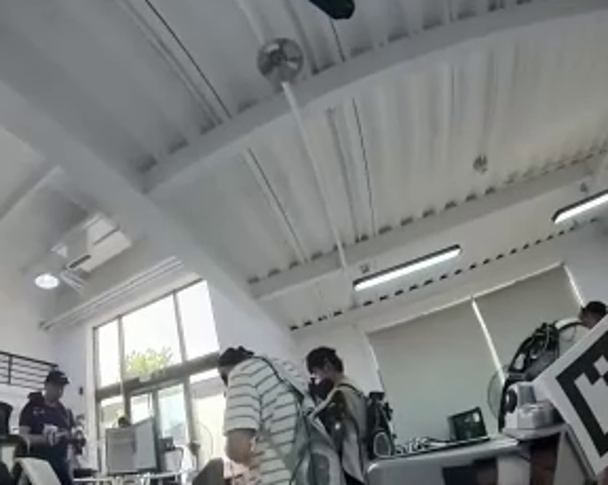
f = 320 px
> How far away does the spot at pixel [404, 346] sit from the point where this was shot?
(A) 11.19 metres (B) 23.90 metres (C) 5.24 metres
(C) 5.24 metres
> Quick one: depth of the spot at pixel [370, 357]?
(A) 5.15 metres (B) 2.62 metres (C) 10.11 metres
(A) 5.15 metres
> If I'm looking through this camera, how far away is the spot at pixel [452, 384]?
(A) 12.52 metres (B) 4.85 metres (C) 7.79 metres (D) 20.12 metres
(B) 4.85 metres
